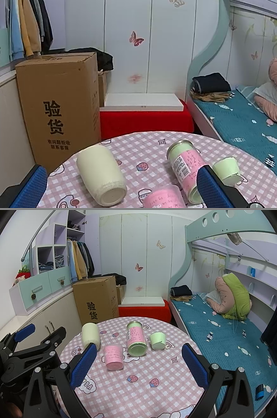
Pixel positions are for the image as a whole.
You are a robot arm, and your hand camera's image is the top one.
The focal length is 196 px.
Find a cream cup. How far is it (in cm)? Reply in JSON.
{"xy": [101, 175], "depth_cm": 32.3}
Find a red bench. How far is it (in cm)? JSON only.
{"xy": [143, 121], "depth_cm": 148.1}
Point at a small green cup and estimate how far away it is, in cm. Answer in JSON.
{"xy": [226, 170], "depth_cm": 34.1}
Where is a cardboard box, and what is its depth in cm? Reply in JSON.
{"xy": [60, 105], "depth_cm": 107.3}
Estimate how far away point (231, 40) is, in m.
1.547
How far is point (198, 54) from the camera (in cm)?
162.8
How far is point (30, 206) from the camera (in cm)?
8.5
